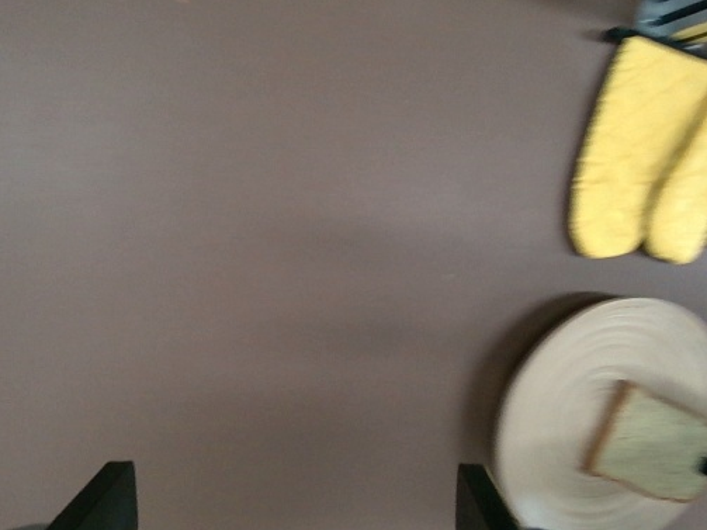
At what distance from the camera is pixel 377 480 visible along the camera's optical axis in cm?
57.8

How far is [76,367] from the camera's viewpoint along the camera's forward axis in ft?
1.56

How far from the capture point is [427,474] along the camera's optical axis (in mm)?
597

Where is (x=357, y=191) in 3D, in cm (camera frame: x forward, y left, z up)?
(53.4, -0.4, 7.1)

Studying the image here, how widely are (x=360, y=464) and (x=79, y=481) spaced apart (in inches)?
10.89

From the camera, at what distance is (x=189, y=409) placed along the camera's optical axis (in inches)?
20.03

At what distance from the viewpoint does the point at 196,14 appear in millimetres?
473

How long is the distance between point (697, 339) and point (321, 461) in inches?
19.31

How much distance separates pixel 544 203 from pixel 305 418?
341mm

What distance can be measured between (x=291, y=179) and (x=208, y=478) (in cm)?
30.4

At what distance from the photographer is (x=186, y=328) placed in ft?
1.64

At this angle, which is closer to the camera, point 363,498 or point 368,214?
point 368,214

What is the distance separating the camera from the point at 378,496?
58.1 cm

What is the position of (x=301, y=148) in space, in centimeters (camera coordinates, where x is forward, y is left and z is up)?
(51.3, 4.9, 10.9)

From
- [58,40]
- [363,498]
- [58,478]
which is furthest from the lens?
[363,498]

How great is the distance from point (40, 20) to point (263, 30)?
0.599ft

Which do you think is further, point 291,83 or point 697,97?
point 697,97

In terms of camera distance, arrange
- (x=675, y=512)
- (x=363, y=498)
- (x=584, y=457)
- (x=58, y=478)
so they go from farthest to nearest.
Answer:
1. (x=675, y=512)
2. (x=584, y=457)
3. (x=363, y=498)
4. (x=58, y=478)

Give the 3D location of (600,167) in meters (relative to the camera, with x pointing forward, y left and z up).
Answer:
(0.593, -0.262, 0.103)

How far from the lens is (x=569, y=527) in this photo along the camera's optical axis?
66.1cm

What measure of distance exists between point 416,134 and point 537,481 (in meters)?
0.42

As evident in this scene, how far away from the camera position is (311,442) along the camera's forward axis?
551 millimetres

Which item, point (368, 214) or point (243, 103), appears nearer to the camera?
point (243, 103)
